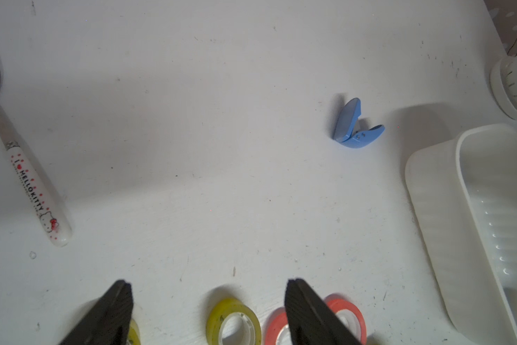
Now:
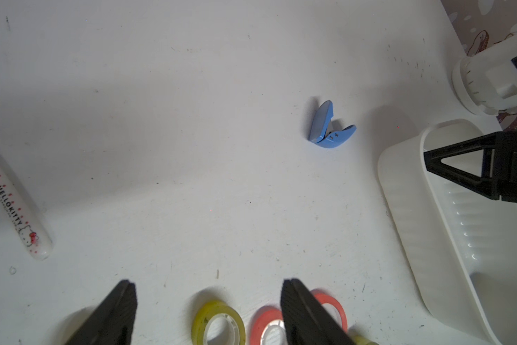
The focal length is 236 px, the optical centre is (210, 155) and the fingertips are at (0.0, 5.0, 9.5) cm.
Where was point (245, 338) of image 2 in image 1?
[261, 338]
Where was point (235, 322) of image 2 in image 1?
[251, 321]
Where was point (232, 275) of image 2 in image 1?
[248, 273]
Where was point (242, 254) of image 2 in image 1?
[260, 253]
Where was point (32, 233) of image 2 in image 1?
[52, 219]
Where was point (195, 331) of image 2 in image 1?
[210, 328]
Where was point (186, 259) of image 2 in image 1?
[202, 254]
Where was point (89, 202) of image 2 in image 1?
[108, 192]
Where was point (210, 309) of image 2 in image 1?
[226, 307]
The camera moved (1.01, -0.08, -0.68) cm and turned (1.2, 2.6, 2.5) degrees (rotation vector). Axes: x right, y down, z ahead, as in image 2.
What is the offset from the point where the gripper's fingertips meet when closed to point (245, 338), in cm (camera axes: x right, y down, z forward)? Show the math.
In image 1: (261, 338)
Lens distortion: small, but non-square pixels can throw off triangulation
Depth by eye ≈ 22.7 cm
Right of the camera ≈ 3.4 cm
Down from the camera ≈ 16.5 cm
From the fingertips = (right, down, depth) − fingertips = (3.4, 16.5, 22.7) − (0.0, 5.0, 9.5) = (3.4, 11.5, 13.2) cm
Would the fingertips close on that exact spot? no
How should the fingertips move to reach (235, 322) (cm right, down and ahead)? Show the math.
In image 1: (251, 321)
Lens distortion: small
Corrected for the turn = (251, 321) rotated by (-1.2, -2.6, -2.5) degrees = (248, 325)
Shift in x = 248 − 235 = 13 px
Pixels from centre = 248 − 210 = 38 px
Depth = (focal length × move right − pixels from centre × move ahead) ÷ shift = (236 × 1.01 − 38 × (-0.68)) ÷ 13 = (238.36 − (-25.84)) ÷ 13 = 264.2 ÷ 13 = 20.3 cm
Right of the camera ≈ 2.2 cm
Down from the camera ≈ 13.5 cm
From the fingertips = (right, down, depth) − fingertips = (2.2, 13.5, 20.3) − (0.0, 5.0, 9.5) = (2.2, 8.5, 10.8) cm
Would the fingertips close on that exact spot? no
